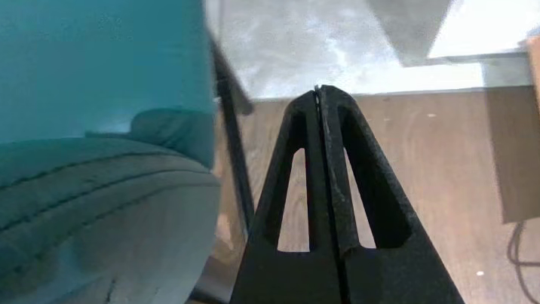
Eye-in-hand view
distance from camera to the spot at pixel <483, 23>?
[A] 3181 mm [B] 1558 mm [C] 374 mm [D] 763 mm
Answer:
D
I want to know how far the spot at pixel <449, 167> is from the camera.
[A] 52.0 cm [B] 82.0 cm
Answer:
B
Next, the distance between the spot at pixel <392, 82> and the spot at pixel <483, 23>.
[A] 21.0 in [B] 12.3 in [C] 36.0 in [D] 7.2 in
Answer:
D
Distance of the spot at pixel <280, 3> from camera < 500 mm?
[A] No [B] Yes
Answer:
A
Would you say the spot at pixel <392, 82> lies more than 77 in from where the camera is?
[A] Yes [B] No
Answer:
B
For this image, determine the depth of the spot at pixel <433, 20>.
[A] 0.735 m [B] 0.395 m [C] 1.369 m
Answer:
A
